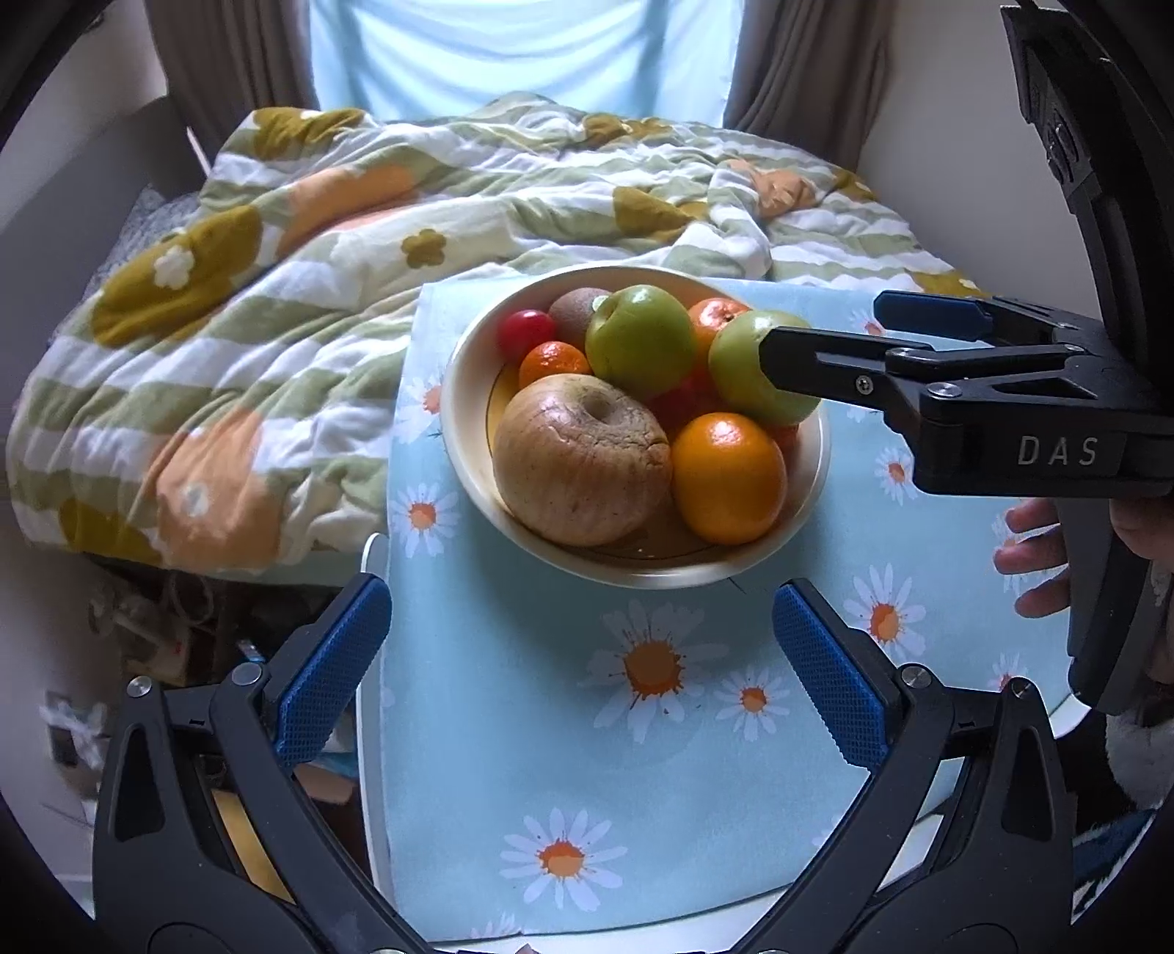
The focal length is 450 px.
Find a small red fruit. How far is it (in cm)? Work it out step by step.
Position in the image: (525, 331)
Endpoints: (499, 350), (548, 314)
Apparent size = sqrt((548 - 499)^2 + (350 - 314)^2) = 61 px
True size ≈ 3.3 cm
Distance = focal length * true size / apparent size = 450 * 3.3 / 61 = 24.3 cm
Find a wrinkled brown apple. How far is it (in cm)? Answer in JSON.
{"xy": [580, 459], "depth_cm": 15.4}
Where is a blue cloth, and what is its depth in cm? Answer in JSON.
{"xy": [624, 771], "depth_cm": 15.7}
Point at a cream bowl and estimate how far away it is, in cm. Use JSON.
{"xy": [470, 382], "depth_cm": 22.9}
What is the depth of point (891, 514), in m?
0.228
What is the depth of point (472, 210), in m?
0.600
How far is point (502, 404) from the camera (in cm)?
24.2
